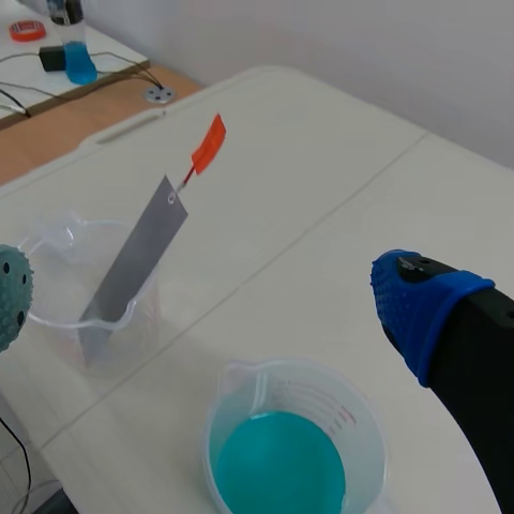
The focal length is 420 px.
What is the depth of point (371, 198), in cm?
46.3
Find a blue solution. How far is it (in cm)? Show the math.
Pixel: (277, 471)
Endpoints: (216, 462), (342, 462)
Span in the image = 342 - 216 = 126 px
Physical span: about 8.1 cm
Distance from the camera = focal length * physical span / span in the image = 420 * 8.1 / 126 = 27.0 cm
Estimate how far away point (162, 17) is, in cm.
95.6
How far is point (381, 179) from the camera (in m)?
0.48
